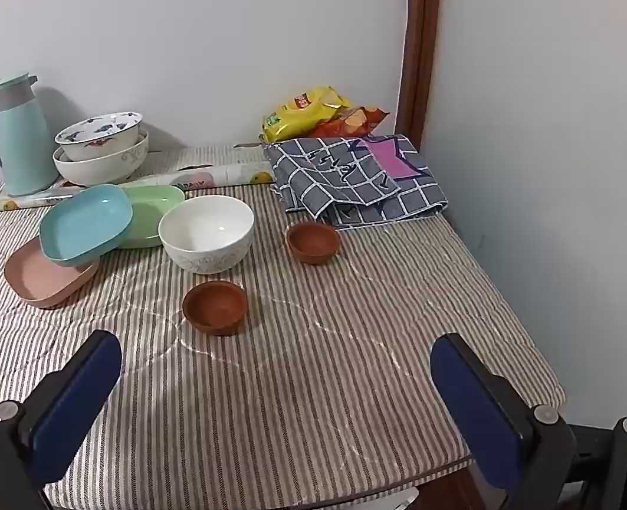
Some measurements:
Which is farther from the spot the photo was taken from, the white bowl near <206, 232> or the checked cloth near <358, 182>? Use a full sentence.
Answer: Of the white bowl near <206, 232> and the checked cloth near <358, 182>, the one farther from the camera is the checked cloth.
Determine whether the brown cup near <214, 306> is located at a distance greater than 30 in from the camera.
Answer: no
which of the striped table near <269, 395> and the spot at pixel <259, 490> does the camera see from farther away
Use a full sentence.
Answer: Given the striped table near <269, 395> and the spot at pixel <259, 490>, the farther one from the lens is the striped table near <269, 395>.
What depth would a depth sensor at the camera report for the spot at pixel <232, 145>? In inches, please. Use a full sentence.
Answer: From the lens, the spot at pixel <232, 145> is about 29.3 in away.
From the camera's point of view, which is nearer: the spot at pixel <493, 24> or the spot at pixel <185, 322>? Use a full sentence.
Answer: The nearer to the camera, of the spot at pixel <493, 24> and the spot at pixel <185, 322>, is the spot at pixel <185, 322>.
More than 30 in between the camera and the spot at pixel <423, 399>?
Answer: no
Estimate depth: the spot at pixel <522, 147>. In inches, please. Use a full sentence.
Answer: Measured from the camera, the spot at pixel <522, 147> is 19.9 in away.
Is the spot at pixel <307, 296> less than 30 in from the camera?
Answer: yes
